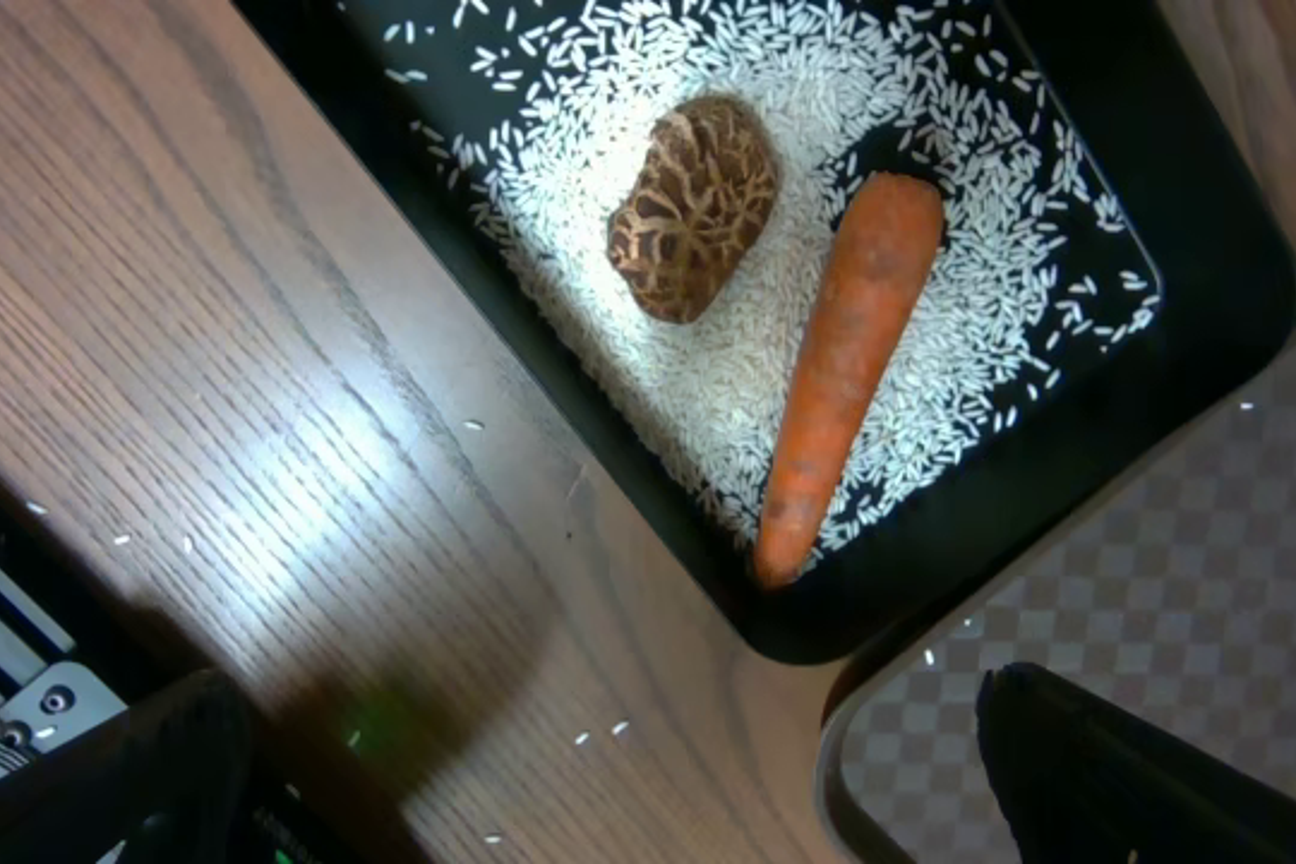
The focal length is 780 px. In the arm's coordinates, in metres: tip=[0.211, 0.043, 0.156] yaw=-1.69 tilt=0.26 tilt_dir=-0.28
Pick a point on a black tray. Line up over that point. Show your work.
Black tray: pixel (1102, 49)
Where the gripper would land: (592, 438)
Gap right in the picture ~ 0.144 m
Gap up in the picture ~ 0.116 m
Picture right, in the arm's axes = (cos(yaw), sin(yaw)) = (cos(-1.69), sin(-1.69)) = (-0.119, -0.993)
Picture up, in the arm's axes = (-sin(yaw), cos(yaw)) = (0.993, -0.119)
Move = gap right * picture right + gap up * picture up = 0.144 * (-0.119, -0.993) + 0.116 * (0.993, -0.119) = (0.098, -0.157) m
Goal = tip + move = (0.211, 0.043) + (0.098, -0.157) = (0.309, -0.114) m
Length of the move = sqrt(0.098**2 + (-0.157)**2) = 0.185 m
Lined up before the move (within 0.02 m)? 0.185 >= 0.02, so no
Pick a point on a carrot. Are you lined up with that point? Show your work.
Carrot: pixel (894, 217)
Where the gripper would land: (592, 438)
Gap right in the picture ~ 0.085 m
Gap up in the picture ~ 0.069 m
Picture right, in the arm's axes = (cos(yaw), sin(yaw)) = (cos(-1.69), sin(-1.69)) = (-0.119, -0.993)
Picture up, in the arm's axes = (-sin(yaw), cos(yaw)) = (0.993, -0.119)
Move = gap right * picture right + gap up * picture up = 0.085 * (-0.119, -0.993) + 0.069 * (0.993, -0.119) = (0.058, -0.093) m
Goal = tip + move = (0.211, 0.043) + (0.058, -0.093) = (0.269, -0.050) m
Length of the move = sqrt(0.058**2 + (-0.093)**2) = 0.110 m
Lined up (within 0.02 m)? 0.110 >= 0.02, so no
